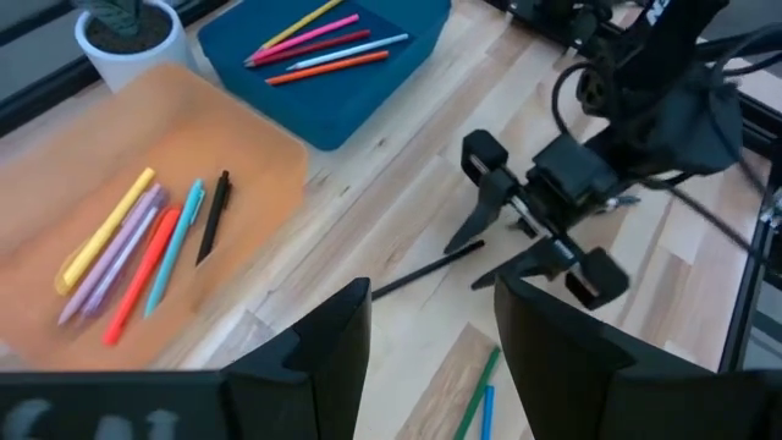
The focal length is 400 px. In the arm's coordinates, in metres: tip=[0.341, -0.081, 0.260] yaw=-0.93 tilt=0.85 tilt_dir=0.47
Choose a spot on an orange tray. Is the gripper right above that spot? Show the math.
Orange tray: at (169, 126)
Where the gripper would land: (351, 389)
Offset right in the image ≈ -0.210 m
Offset up in the image ≈ 0.259 m
Image right, in the arm's axes = (cos(yaw), sin(yaw)) = (cos(-0.93), sin(-0.93)) = (0.598, -0.802)
Image up, in the arm's axes = (-sin(yaw), cos(yaw)) = (0.802, 0.598)
Move = offset right × image right + offset up × image up = -0.210 × (0.598, -0.802) + 0.259 × (0.802, 0.598) = (0.082, 0.323) m
Goal = tip + move = (0.341, -0.081) + (0.082, 0.323) = (0.423, 0.242) m
Length of the move = √(0.082² + 0.323²) = 0.333 m
Lined up (within 0.02 m)? 0.333 ≥ 0.02, so no
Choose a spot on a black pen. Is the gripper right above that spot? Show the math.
Black pen: at (224, 183)
Where the gripper would land: (351, 389)
Offset right in the image ≈ -0.140 m
Offset up in the image ≈ 0.192 m
Image right, in the arm's axes = (cos(yaw), sin(yaw)) = (cos(-0.93), sin(-0.93)) = (0.598, -0.802)
Image up, in the arm's axes = (-sin(yaw), cos(yaw)) = (0.802, 0.598)
Move = offset right × image right + offset up × image up = -0.140 × (0.598, -0.802) + 0.192 × (0.802, 0.598) = (0.070, 0.227) m
Goal = tip + move = (0.341, -0.081) + (0.070, 0.227) = (0.411, 0.146) m
Length of the move = √(0.070² + 0.227²) = 0.238 m
Lined up (within 0.02 m)? 0.238 ≥ 0.02, so no
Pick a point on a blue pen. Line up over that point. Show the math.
Blue pen: at (193, 201)
Where the gripper would land: (351, 389)
Offset right in the image ≈ -0.165 m
Offset up in the image ≈ 0.169 m
Image right, in the arm's axes = (cos(yaw), sin(yaw)) = (cos(-0.93), sin(-0.93)) = (0.598, -0.802)
Image up, in the arm's axes = (-sin(yaw), cos(yaw)) = (0.802, 0.598)
Move = offset right × image right + offset up × image up = -0.165 × (0.598, -0.802) + 0.169 × (0.802, 0.598) = (0.037, 0.233) m
Goal = tip + move = (0.341, -0.081) + (0.037, 0.233) = (0.378, 0.152) m
Length of the move = √(0.037² + 0.233²) = 0.236 m
Lined up before the move (within 0.02 m)? 0.236 ≥ 0.02, so no
